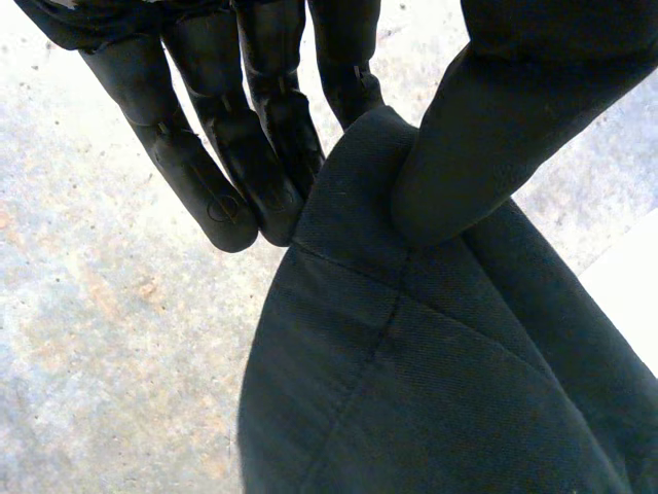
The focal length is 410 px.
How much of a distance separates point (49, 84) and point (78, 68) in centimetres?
4.5

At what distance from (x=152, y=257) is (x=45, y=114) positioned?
0.797 feet

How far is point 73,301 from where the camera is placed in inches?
21.12

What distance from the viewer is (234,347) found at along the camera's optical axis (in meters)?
0.588

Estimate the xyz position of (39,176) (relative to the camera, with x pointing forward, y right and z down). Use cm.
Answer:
(54.0, -39.3, -10.0)

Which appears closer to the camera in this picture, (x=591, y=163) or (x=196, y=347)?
(x=196, y=347)

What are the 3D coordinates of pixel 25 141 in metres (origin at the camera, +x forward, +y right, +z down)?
(0.540, -0.412, -0.147)

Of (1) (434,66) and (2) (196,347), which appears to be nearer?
(2) (196,347)

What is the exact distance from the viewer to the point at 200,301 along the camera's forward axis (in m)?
0.582

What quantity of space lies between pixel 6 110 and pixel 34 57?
8.5cm

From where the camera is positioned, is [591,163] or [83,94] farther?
[591,163]

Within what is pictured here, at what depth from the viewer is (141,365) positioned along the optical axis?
21.72 inches

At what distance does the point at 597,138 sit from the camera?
2.638 ft

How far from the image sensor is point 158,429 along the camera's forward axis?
55.0 cm

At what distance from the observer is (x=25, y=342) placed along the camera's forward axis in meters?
0.516

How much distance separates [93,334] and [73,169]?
22.9 centimetres

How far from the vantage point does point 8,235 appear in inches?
20.61

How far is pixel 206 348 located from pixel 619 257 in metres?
0.728

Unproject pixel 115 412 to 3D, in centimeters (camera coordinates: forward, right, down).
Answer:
(53.8, -28.8, 21.7)

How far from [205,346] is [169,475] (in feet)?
0.588

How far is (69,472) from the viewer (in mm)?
517
